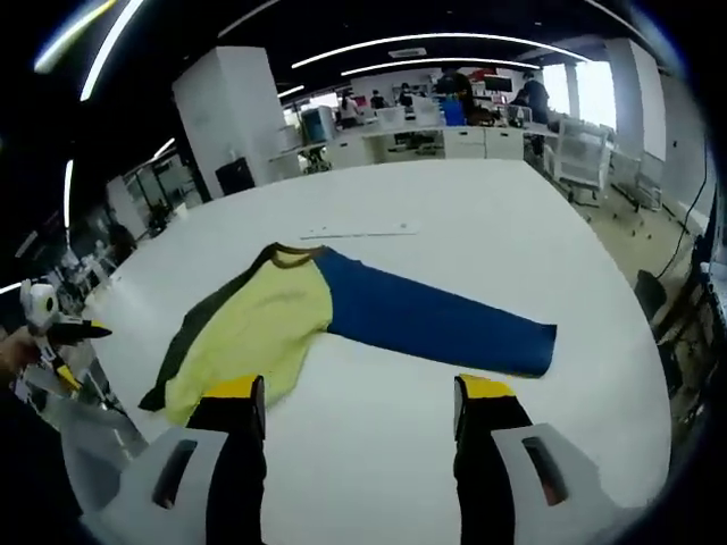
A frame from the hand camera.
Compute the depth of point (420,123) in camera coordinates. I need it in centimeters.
About 192.0 cm
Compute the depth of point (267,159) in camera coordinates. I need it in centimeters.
About 269.8 cm
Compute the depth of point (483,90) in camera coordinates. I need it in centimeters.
About 316.4 cm
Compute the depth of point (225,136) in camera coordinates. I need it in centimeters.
About 229.1 cm
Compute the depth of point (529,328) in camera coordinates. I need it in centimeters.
About 25.1 cm
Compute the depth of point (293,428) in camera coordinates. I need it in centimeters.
About 22.9 cm
